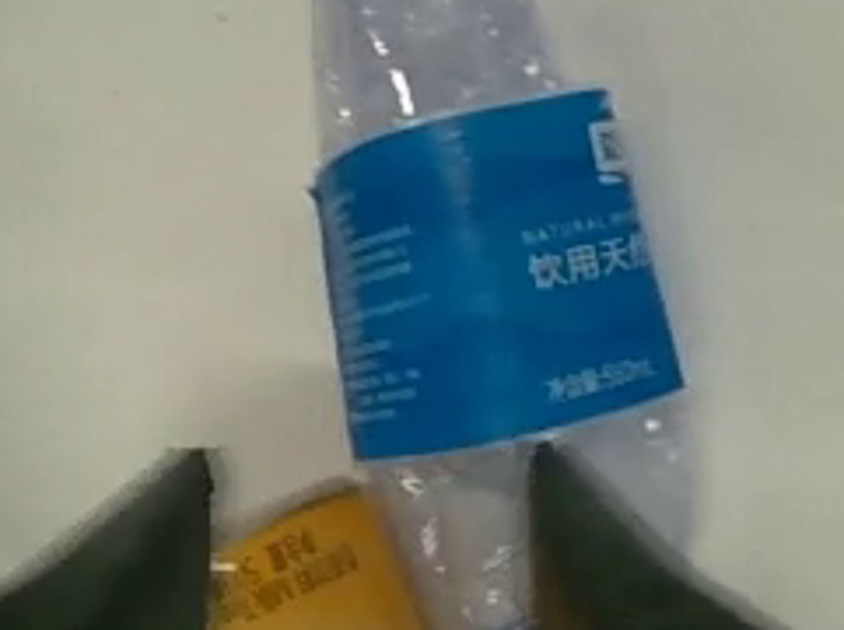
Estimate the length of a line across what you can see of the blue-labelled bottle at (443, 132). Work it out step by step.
Physical size ≈ 5.9 cm
Edges: (322, 163), (604, 92)
Size in pixels = √((604 - 322)² + (163 - 92)²) = 291 px
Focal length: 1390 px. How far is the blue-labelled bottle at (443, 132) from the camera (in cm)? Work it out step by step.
Depth = focal length × physical size / size in pixels = 1390 × 5.9 / 291 = 28.2 cm
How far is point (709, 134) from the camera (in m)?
0.294
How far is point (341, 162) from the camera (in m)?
0.282
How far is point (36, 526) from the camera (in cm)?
37.5
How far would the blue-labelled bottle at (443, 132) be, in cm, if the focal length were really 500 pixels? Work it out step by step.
Depth = focal length × physical size / size in pixels = 500 × 5.9 / 291 = 10.1 cm
